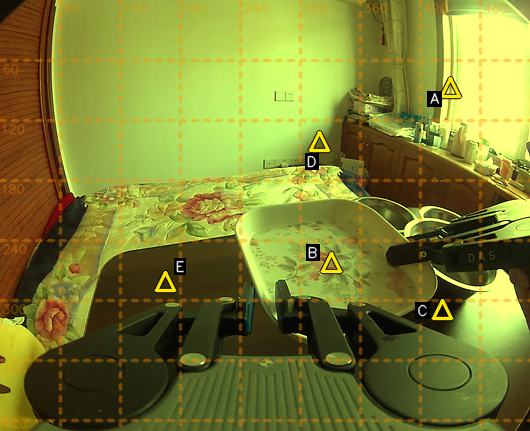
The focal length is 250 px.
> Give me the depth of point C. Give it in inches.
approximately 10.2 in
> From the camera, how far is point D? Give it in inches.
approximately 84.3 in
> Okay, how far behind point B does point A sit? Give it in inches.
approximately 42.1 in
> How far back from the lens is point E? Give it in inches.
approximately 12.1 in
